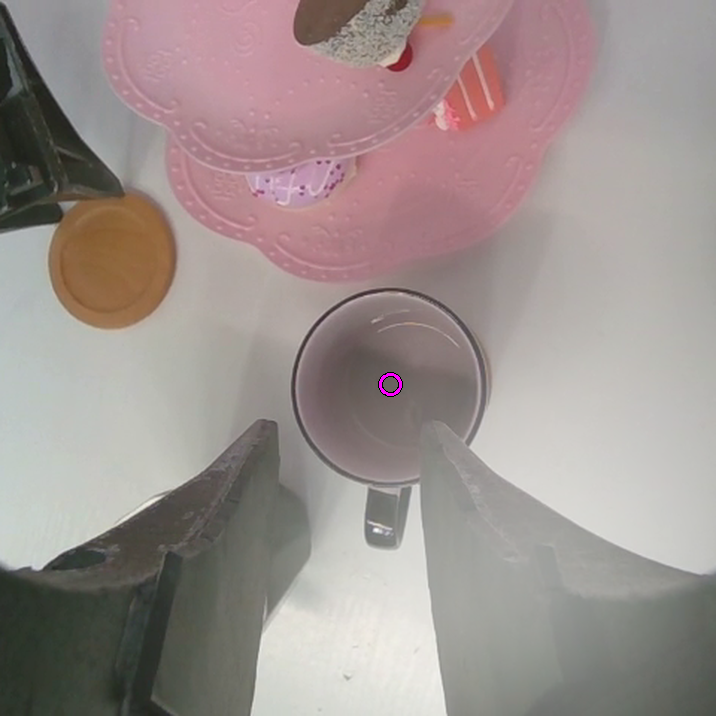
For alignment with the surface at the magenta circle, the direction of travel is right.
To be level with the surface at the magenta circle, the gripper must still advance 143 mm.
